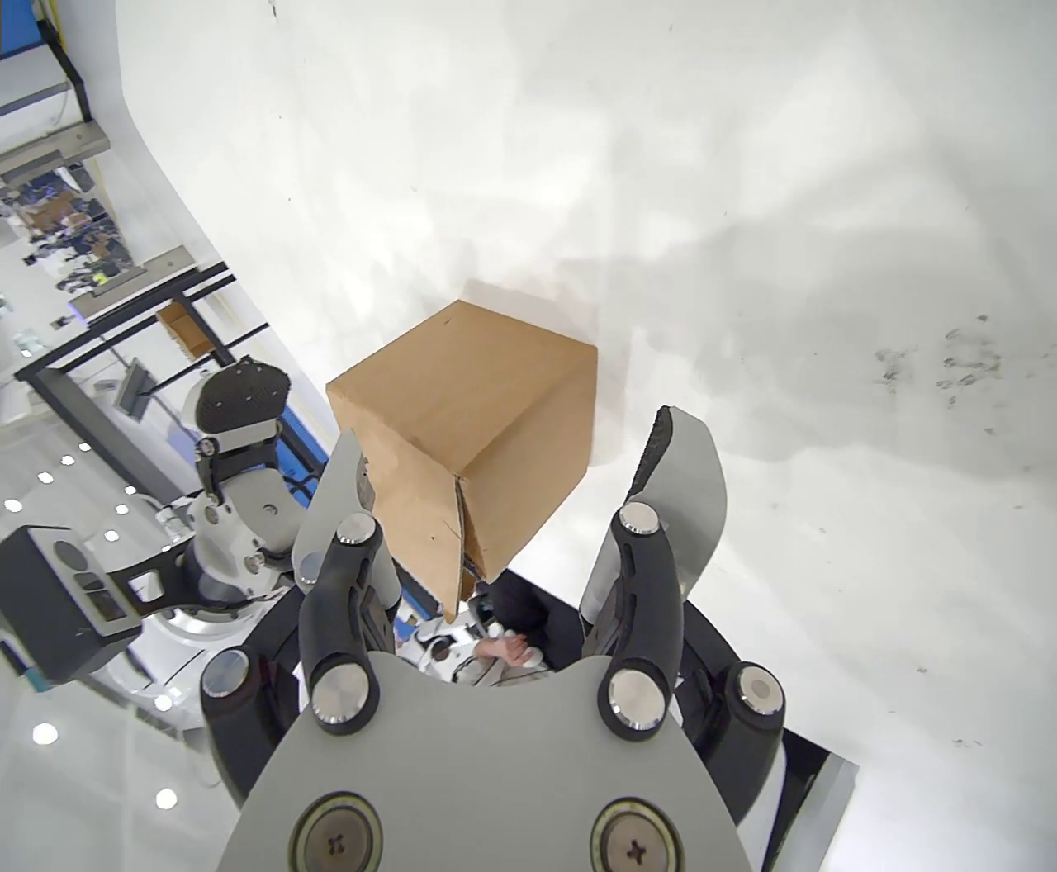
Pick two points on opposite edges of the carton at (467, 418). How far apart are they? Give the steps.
Physical span: about 10.5 cm
Edge pixels: (400, 337), (549, 517)
Apparent span = sqrt((549 - 400)^2 + (517 - 337)^2) = 234 px
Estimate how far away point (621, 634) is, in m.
0.064
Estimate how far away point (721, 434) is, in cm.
14.2
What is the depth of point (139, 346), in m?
2.990
